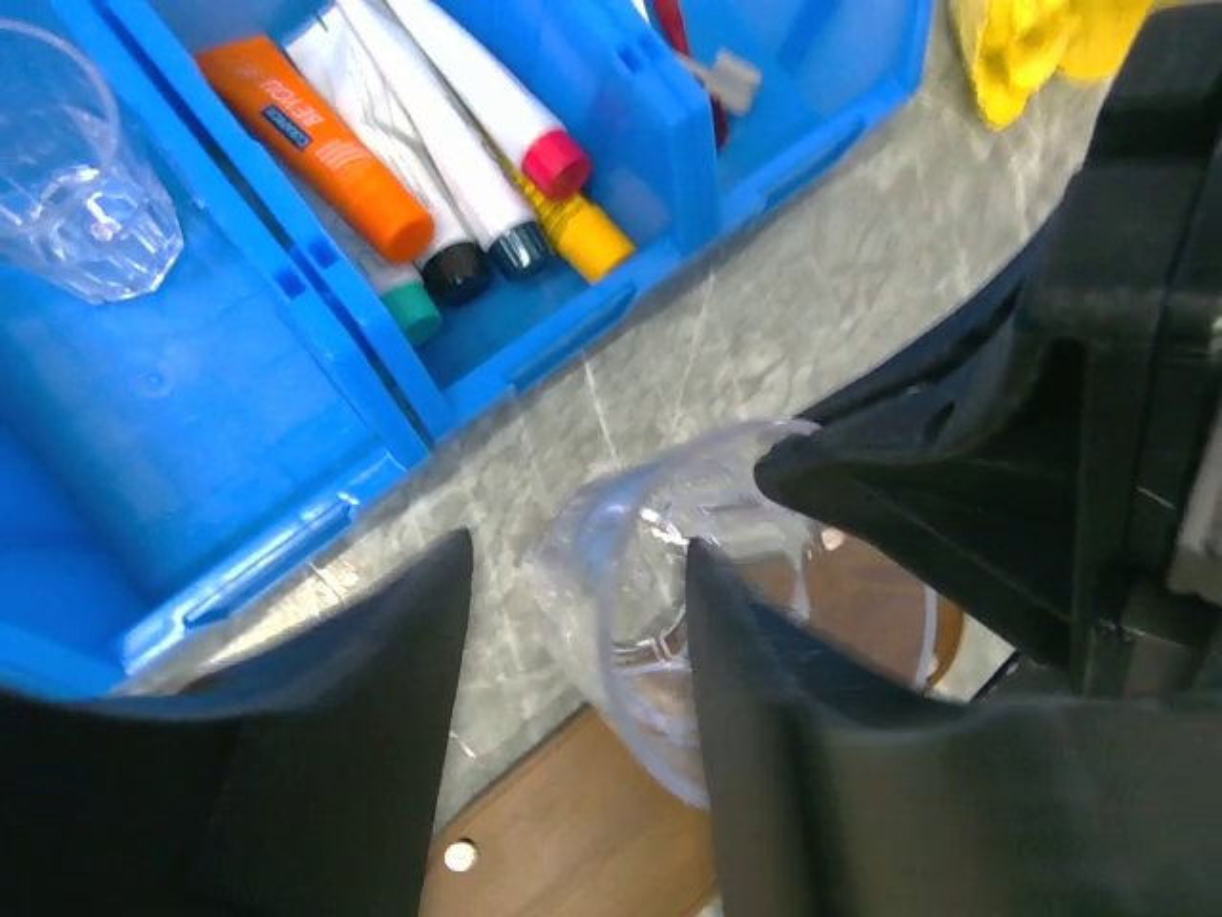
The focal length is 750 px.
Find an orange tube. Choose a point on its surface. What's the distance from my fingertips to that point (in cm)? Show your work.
Where the fingertips would meet: at (578, 552), depth ≈ 14.9 cm
Orange tube: at (252, 75), depth ≈ 34.5 cm
Forward = object depth - fingertip depth = 34.5 - 14.9 = 19.6 cm
Right of the fingertips ≈ -16.0 cm
Down from the fingertips ≈ -19.8 cm
Distance = √(forward² + right² + down²) = √(19.6² + (-16.0)² + (-19.8)²) = 32.1 cm
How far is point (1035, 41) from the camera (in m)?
0.433
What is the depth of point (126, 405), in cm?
34.0
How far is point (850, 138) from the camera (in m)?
0.379
